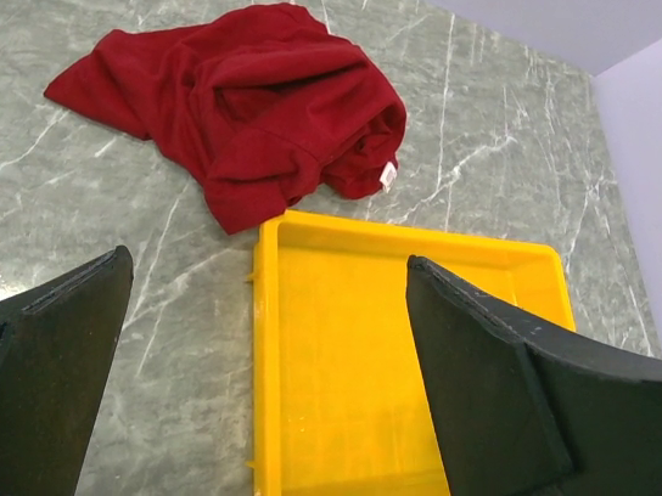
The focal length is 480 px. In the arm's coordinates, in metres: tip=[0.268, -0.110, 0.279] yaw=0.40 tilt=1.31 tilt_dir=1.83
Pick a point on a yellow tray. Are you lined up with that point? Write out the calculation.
Yellow tray: at (341, 417)
Spot straight below the gripper: (119, 346)
Error right in the image ≈ 0.200 m
Error up in the image ≈ -0.051 m
Image right, in the arm's axes = (cos(yaw), sin(yaw)) = (cos(0.40), sin(0.40)) = (0.921, 0.389)
Image up, in the arm's axes = (-sin(yaw), cos(yaw)) = (-0.389, 0.921)
Move = error right × image right + error up × image up = 0.200 × (0.921, 0.389) + (-0.051) × (-0.389, 0.921) = (0.204, 0.031) m
Target = tip + move = (0.268, -0.110) + (0.204, 0.031) = (0.472, -0.079) m
Distance to move = √(0.204² + 0.031²) = 0.206 m
Lined up (within 0.02 m)? 0.206 ≥ 0.02, so no
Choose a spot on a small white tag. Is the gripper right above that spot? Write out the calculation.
Small white tag: at (390, 170)
Spot straight below the gripper: (119, 346)
Error right in the image ≈ 0.236 m
Error up in the image ≈ 0.186 m
Image right, in the arm's axes = (cos(yaw), sin(yaw)) = (cos(0.40), sin(0.40)) = (0.921, 0.389)
Image up, in the arm's axes = (-sin(yaw), cos(yaw)) = (-0.389, 0.921)
Move = error right × image right + error up × image up = 0.236 × (0.921, 0.389) + 0.186 × (-0.389, 0.921) = (0.145, 0.263) m
Target = tip + move = (0.268, -0.110) + (0.145, 0.263) = (0.413, 0.153) m
Distance to move = √(0.145² + 0.263²) = 0.300 m
Lined up (within 0.02 m)? 0.300 ≥ 0.02, so no
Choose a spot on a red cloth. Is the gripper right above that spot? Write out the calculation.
Red cloth: at (265, 103)
Spot straight below the gripper: (119, 346)
Error right in the image ≈ 0.080 m
Error up in the image ≈ 0.201 m
Image right, in the arm's axes = (cos(yaw), sin(yaw)) = (cos(0.40), sin(0.40)) = (0.921, 0.389)
Image up, in the arm's axes = (-sin(yaw), cos(yaw)) = (-0.389, 0.921)
Move = error right × image right + error up × image up = 0.080 × (0.921, 0.389) + 0.201 × (-0.389, 0.921) = (-0.005, 0.216) m
Target = tip + move = (0.268, -0.110) + (-0.005, 0.216) = (0.263, 0.106) m
Distance to move = √((-0.005)² + 0.216²) = 0.216 m
Lined up (within 0.02 m)? 0.216 ≥ 0.02, so no
